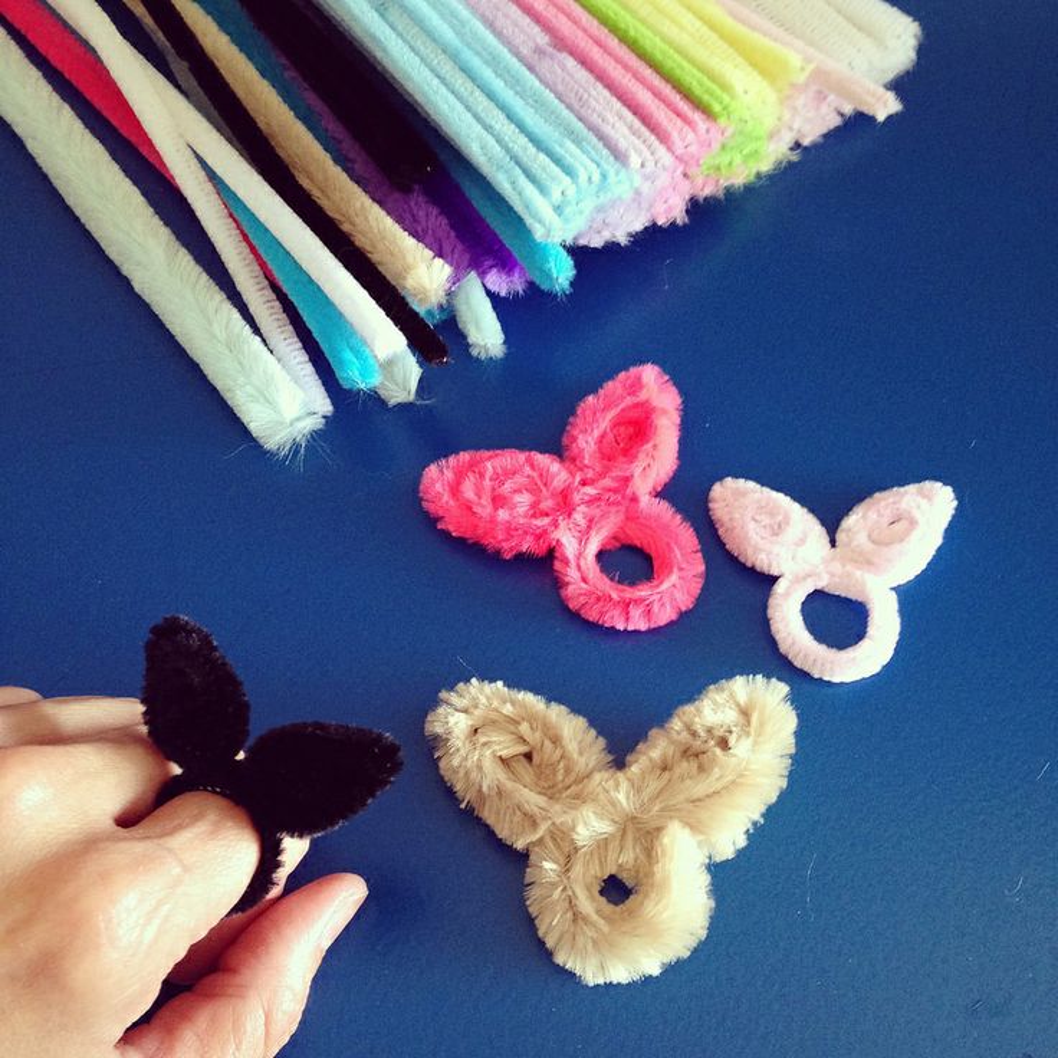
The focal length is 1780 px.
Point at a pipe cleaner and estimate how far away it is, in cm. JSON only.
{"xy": [296, 242], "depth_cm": 44.3}
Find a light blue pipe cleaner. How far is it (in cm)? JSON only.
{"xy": [308, 301], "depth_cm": 45.0}
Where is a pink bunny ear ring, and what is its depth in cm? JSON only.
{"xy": [587, 502], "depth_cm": 42.8}
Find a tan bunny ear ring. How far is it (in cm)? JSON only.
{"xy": [615, 811], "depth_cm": 38.5}
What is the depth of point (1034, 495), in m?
0.44
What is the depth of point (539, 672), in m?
0.41
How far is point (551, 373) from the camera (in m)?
0.46
